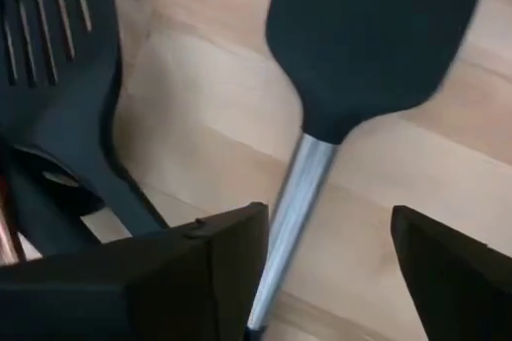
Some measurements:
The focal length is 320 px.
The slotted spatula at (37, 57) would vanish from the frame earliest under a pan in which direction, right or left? right
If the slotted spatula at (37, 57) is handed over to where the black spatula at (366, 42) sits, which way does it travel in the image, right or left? right
